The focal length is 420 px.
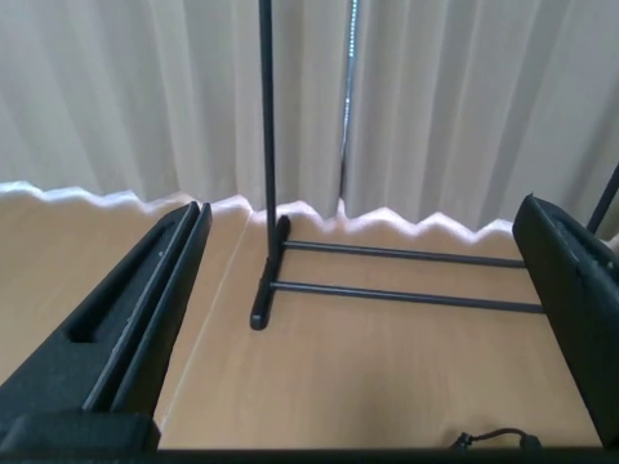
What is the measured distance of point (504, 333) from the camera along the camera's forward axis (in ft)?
3.182

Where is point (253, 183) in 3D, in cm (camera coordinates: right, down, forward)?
(-16.3, -14.6, 127.2)

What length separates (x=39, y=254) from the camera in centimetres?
121.1

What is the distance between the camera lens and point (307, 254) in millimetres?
1193

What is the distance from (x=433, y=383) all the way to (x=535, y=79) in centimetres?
74.5

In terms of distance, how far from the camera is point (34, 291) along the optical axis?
1.103 meters

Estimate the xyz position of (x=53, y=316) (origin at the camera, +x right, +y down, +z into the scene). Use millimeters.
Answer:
(-606, 201, 1034)

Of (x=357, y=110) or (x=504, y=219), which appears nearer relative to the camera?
(x=357, y=110)

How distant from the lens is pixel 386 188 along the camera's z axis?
4.124ft

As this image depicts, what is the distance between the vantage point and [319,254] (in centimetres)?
119.3

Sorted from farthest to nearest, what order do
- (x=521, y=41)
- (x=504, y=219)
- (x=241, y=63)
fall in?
(x=504, y=219) → (x=241, y=63) → (x=521, y=41)

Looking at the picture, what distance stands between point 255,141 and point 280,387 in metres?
0.659

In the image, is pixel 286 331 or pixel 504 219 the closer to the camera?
pixel 286 331

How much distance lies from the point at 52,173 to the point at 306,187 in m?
0.821

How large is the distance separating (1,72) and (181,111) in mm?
494

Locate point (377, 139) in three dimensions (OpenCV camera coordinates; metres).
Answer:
(0.188, -0.254, 1.150)

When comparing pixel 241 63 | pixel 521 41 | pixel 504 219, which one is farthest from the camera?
pixel 504 219

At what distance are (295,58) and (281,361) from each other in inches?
28.94

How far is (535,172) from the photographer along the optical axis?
1132mm

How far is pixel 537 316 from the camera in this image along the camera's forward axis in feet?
3.290

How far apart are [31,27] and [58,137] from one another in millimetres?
313

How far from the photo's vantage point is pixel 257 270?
1.140 m
